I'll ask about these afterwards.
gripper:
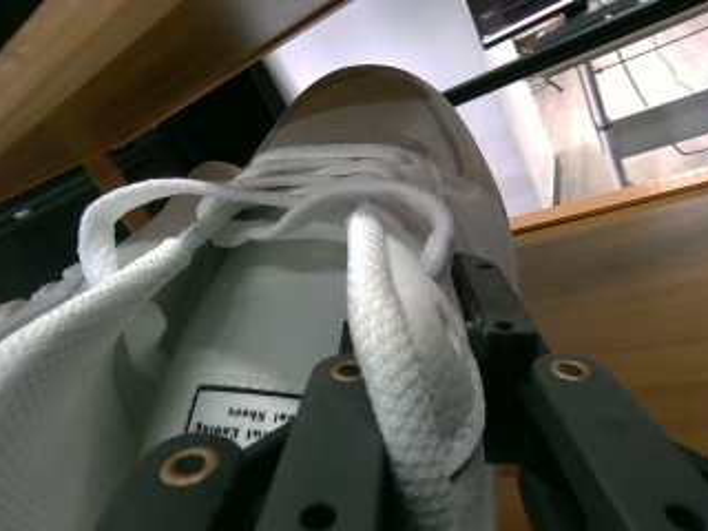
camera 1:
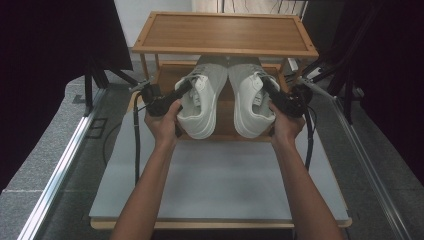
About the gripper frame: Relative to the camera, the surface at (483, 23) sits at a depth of 152.3 cm.
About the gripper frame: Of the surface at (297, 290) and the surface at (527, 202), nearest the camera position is the surface at (297, 290).
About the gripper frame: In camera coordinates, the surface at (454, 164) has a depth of 16.4 cm.
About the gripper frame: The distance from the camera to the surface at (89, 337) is 8.5 cm.
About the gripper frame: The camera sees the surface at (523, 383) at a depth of 7.7 cm.
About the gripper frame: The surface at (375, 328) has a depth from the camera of 7.4 cm.
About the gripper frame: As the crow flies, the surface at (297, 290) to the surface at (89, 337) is 4.8 cm.
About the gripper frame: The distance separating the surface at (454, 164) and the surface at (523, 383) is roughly 10.3 cm.
